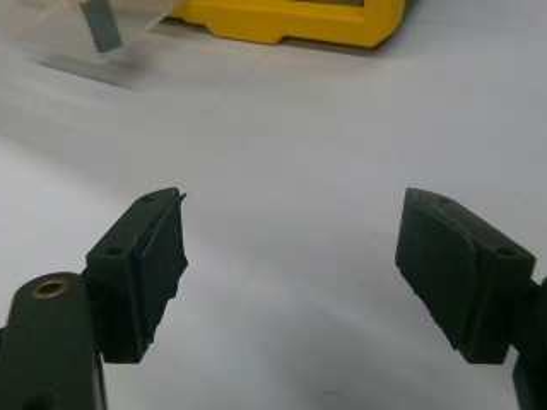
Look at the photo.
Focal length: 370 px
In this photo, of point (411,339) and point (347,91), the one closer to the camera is point (411,339).
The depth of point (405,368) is 0.12 meters.
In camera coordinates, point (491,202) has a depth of 0.15 meters.
